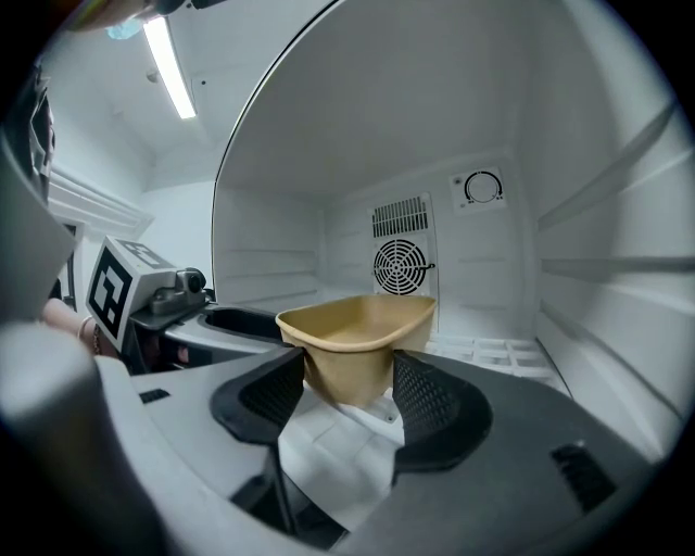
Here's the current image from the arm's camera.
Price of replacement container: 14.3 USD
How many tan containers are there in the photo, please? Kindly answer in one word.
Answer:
One
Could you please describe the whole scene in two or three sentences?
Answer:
A gripper with black, textured fingers is holding a tan, open-topped container inside a white, fridge-like compartment. The back wall has a vent and a round control, and the side walls have moulded ridges. To the left, outside the compartment, are another device with a black-and-white marker on it and part of a person's arm.
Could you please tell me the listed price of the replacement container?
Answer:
14.3 USD
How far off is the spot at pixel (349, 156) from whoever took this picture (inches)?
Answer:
I'd say 6.7 in.
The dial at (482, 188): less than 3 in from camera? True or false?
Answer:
False.
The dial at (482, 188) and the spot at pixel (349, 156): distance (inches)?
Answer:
I get 6.6 in.
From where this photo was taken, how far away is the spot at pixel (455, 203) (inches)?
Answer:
Looks like 7.0 in.
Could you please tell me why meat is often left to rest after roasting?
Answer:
Resting lets the juices settle back into the meat, so less is lost when it is carved.
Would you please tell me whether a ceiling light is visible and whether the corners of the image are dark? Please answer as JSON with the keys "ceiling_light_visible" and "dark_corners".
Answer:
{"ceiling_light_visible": true, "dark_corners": true}
